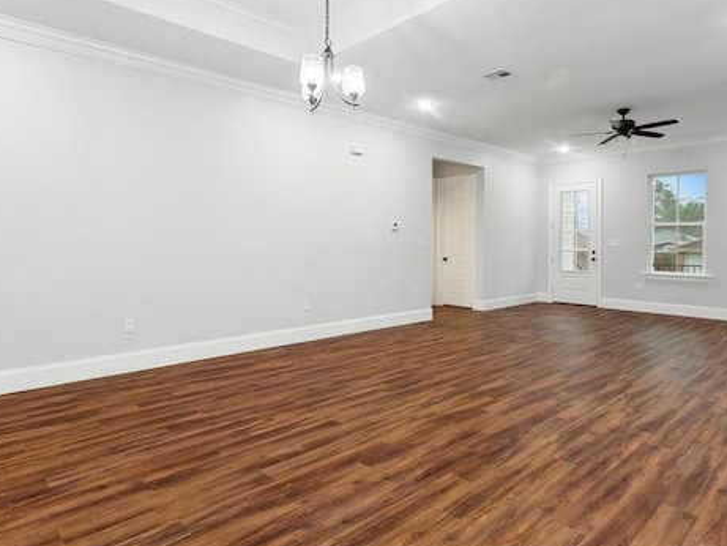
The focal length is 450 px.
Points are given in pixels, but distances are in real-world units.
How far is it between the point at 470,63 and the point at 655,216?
5.46 m

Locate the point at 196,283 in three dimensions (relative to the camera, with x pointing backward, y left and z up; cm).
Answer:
(-465, 167, -9)

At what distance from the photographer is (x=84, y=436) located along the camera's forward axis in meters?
2.91

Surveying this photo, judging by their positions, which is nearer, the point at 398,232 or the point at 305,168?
the point at 305,168

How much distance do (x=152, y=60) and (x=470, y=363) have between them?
13.8ft

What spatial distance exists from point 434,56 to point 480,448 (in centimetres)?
334

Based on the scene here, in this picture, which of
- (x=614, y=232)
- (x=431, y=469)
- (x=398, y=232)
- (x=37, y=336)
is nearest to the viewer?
(x=431, y=469)

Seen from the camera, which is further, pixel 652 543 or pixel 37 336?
pixel 37 336

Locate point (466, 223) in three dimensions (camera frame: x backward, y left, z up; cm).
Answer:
(-811, -187, 91)

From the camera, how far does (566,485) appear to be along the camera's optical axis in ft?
7.42

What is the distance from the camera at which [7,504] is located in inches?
86.3

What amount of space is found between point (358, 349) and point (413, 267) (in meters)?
2.04

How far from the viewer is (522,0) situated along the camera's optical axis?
306cm

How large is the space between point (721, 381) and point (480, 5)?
12.3ft

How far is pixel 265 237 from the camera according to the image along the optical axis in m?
5.12

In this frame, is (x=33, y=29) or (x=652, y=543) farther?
(x=33, y=29)

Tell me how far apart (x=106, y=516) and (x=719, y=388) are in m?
4.37

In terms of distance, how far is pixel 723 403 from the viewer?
11.1 feet

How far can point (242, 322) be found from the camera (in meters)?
5.00

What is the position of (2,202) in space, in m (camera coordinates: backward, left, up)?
(-3.65, 2.83, 0.56)

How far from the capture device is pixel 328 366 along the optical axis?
174 inches

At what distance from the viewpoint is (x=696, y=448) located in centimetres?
264

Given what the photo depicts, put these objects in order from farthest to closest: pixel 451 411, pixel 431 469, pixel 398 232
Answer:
pixel 398 232 > pixel 451 411 > pixel 431 469
